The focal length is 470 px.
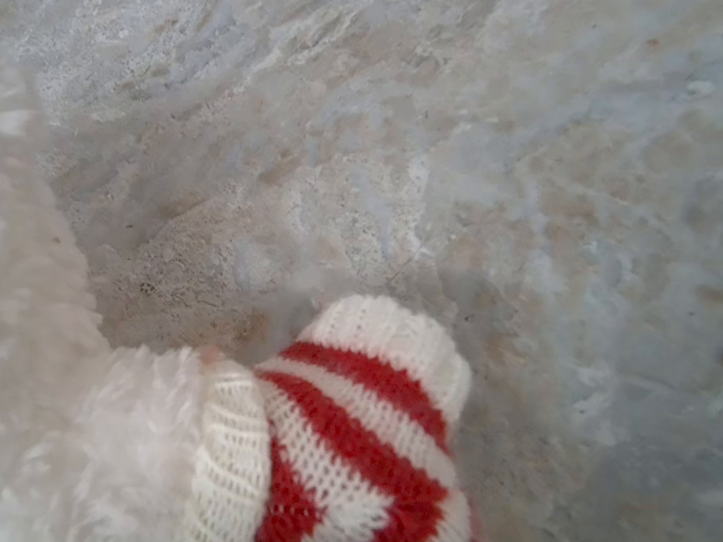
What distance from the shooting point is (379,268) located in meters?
0.171

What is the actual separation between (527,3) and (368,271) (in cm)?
11.4

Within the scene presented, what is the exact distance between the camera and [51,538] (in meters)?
0.064

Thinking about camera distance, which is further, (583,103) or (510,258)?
(583,103)

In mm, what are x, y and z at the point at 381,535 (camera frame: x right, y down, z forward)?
(3, 41, 77)

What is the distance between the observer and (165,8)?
22.8 cm

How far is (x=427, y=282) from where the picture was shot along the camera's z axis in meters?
0.169

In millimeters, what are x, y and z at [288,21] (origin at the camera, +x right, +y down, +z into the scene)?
(-35, -99, 218)

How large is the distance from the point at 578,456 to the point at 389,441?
8.4cm

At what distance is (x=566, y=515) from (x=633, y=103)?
12.6cm

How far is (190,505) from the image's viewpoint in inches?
2.78

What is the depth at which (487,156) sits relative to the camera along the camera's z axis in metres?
0.187

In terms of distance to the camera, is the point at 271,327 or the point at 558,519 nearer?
the point at 558,519

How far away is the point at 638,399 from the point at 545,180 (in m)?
0.069

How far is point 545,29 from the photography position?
0.208m

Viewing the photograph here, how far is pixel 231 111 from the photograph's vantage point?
0.201m

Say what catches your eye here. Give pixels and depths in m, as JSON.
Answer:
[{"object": "sleeve", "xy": [370, 411], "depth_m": 0.089}]

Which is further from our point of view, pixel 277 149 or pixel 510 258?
pixel 277 149
